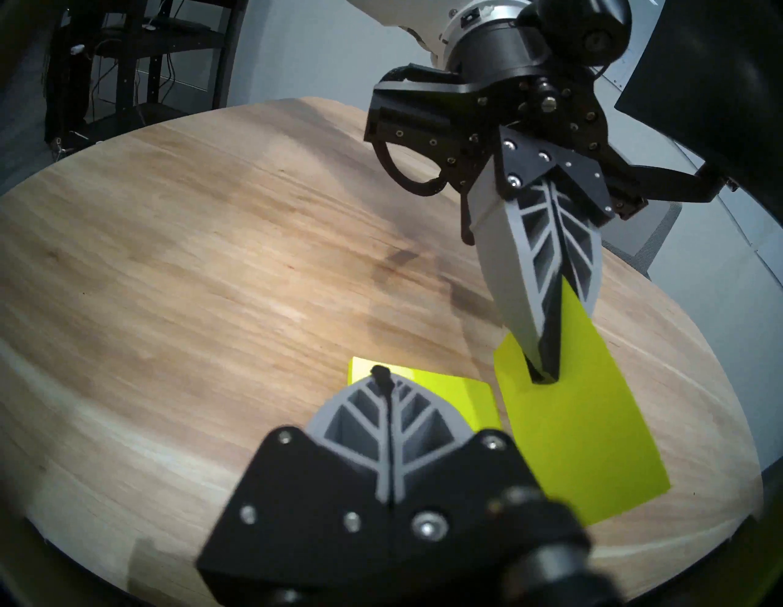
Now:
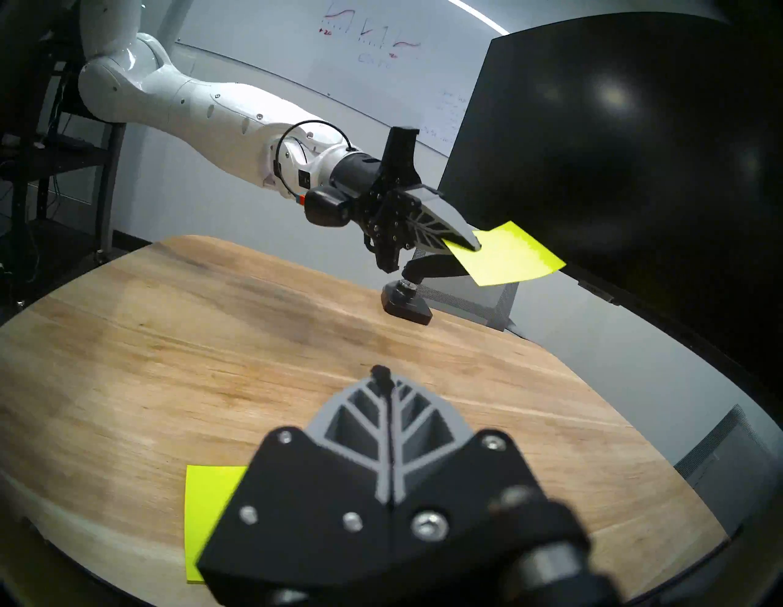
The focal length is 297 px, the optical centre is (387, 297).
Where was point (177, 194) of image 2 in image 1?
[295, 84]
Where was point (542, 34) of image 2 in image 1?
out of view
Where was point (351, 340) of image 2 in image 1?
hidden
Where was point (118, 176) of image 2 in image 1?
[236, 64]
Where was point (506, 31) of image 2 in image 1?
out of view
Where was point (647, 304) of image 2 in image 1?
out of view
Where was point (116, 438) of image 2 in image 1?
[244, 303]
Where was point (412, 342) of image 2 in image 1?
hidden
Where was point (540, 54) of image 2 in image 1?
out of view
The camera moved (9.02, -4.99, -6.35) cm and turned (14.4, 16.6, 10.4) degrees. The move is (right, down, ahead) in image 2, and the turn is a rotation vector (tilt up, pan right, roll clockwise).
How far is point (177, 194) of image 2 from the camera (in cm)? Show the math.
Same point in image 1: (295, 84)
Lens distortion: too large to triangulate
Depth ≈ 153.4 cm
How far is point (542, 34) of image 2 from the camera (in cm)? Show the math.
Same point in image 1: out of view, so can't triangulate
Depth ≈ 38.8 cm
